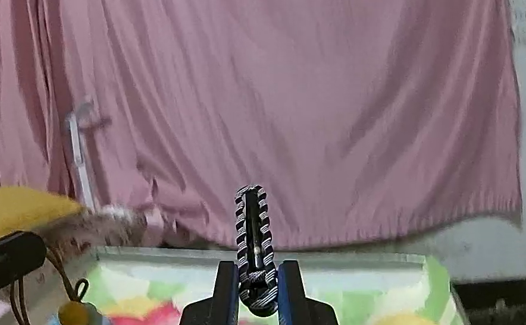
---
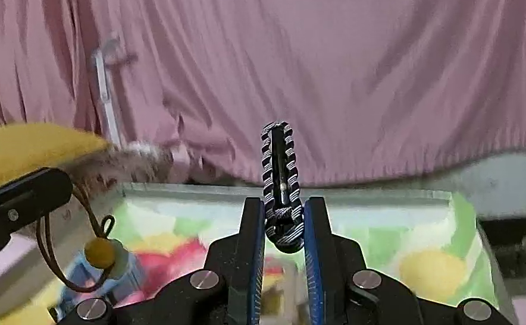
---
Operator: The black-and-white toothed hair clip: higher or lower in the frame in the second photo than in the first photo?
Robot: Higher.
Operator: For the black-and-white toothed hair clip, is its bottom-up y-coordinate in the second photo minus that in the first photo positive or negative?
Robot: Positive.
